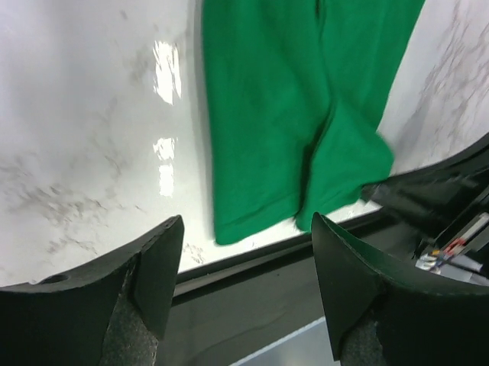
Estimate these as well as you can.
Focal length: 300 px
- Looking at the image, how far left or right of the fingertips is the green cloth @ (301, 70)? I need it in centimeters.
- Best guess: 3.5 cm to the right.
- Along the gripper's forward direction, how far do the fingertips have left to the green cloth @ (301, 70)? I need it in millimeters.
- Close to 96 mm.
